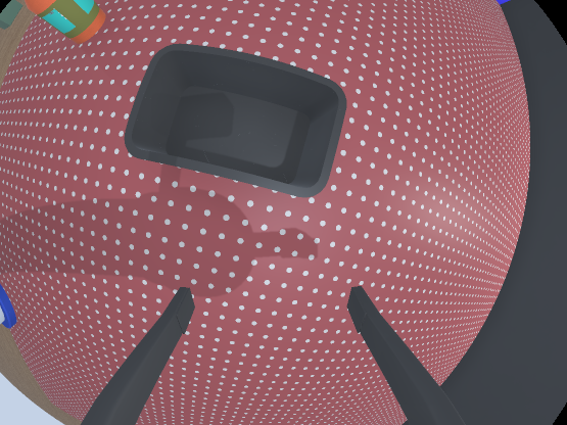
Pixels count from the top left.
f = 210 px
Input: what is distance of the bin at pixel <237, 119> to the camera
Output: 0.142 m or so.
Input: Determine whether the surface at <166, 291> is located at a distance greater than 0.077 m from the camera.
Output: Yes.
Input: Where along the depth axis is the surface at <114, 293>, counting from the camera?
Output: It's 0.146 m away.
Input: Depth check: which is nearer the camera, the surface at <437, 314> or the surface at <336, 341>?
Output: It looks like the surface at <336, 341> is nearer.
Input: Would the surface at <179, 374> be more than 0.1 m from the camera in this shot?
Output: Yes.
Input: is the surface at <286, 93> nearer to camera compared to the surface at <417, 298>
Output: Yes.
